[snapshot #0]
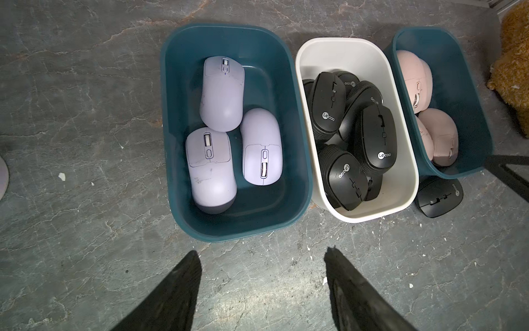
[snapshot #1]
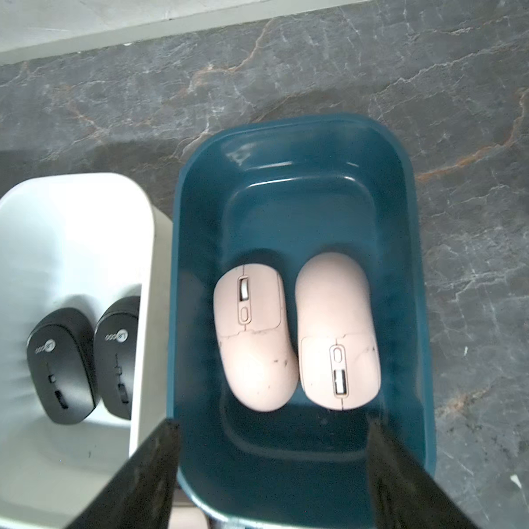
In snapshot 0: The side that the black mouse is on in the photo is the right.
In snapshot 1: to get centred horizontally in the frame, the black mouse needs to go right.
